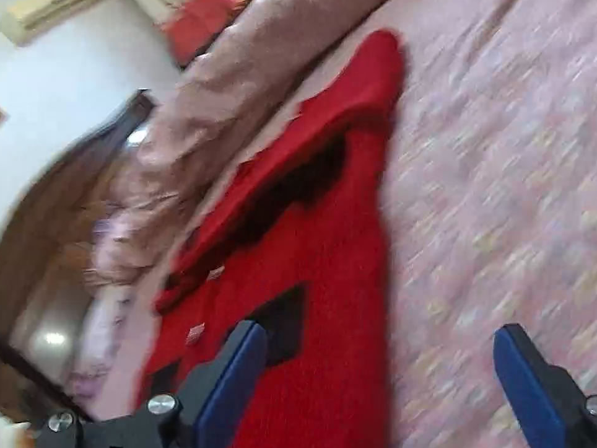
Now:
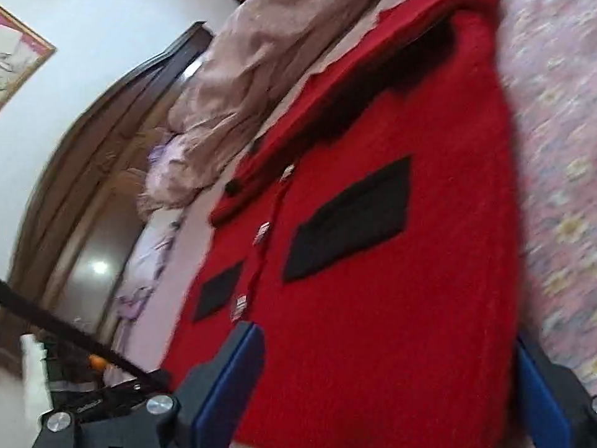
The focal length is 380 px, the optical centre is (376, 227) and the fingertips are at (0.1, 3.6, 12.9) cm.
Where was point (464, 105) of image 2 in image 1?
[353, 230]
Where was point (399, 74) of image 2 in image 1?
[304, 186]
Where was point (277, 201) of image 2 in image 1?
[206, 303]
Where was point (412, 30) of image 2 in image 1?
[312, 145]
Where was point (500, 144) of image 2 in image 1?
[377, 276]
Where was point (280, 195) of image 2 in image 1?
[209, 297]
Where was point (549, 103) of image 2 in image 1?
[422, 234]
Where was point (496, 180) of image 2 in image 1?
[372, 312]
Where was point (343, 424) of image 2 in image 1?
out of view
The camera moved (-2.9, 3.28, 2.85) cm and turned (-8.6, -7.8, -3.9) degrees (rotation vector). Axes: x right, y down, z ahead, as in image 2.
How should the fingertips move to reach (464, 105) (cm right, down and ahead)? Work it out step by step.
Match in image 1: (353, 230)
Lens distortion: too large to triangulate
Depth ≈ 17.2 cm
Right of the camera ≈ 4.3 cm
Down from the camera ≈ -5.9 cm
Offset = (right, down, depth) − fingertips = (4.3, -5.9, 17.2) − (0.1, 3.6, 12.9) = (4.2, -9.5, 4.3) cm
Would the fingertips close on that exact spot? no
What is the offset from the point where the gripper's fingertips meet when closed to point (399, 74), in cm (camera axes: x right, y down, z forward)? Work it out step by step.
Match in image 1: (304, 186)
Lens distortion: too large to triangulate
Depth ≈ 25.9 cm
Right of the camera ≈ 1.7 cm
Down from the camera ≈ -11.1 cm
Offset = (right, down, depth) − fingertips = (1.7, -11.1, 25.9) − (0.1, 3.6, 12.9) = (1.6, -14.7, 13.0) cm
Would the fingertips close on that exact spot? no
